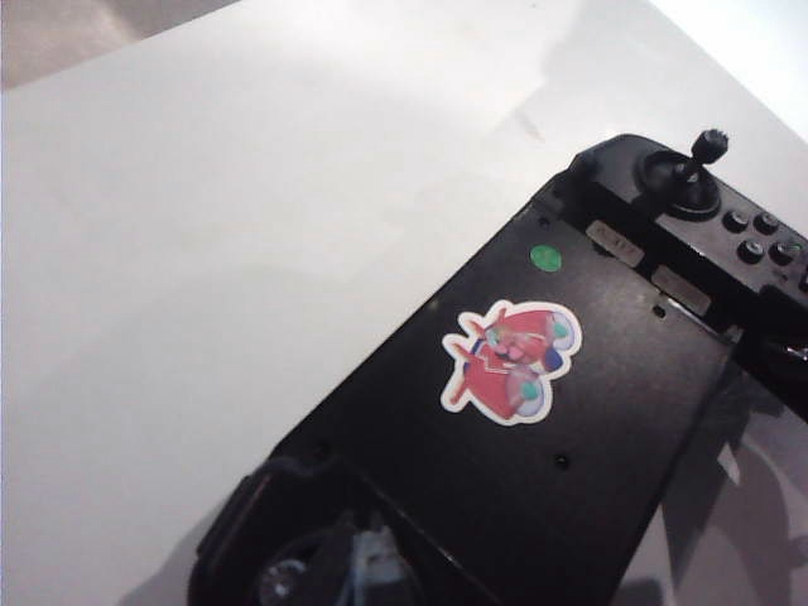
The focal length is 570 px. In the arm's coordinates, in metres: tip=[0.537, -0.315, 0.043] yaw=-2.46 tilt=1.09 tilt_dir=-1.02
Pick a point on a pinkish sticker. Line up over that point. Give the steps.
Pinkish sticker: at (514, 347)
Spot straight below the gripper: (311, 582)
Error right in the picture: about 0.048 m
Error up in the picture: about 0.061 m
Picture right, in the arm's axes = (cos(yaw), sin(yaw)) = (cos(-2.46), sin(-2.46)) = (-0.777, -0.630)
Picture up, in the arm's axes = (-sin(yaw), cos(yaw)) = (0.630, -0.777)
Move = error right * picture right + error up * picture up = 0.048 * (-0.777, -0.630) + 0.061 * (0.630, -0.777) = (0.001, -0.078) m
Goal = tip + move = (0.537, -0.315) + (0.001, -0.078) = (0.538, -0.393) m
Length of the move = sqrt(0.001^2 + (-0.078)^2) = 0.078 m
Lined up already (within 0.02 m)? 0.078 >= 0.02, so no
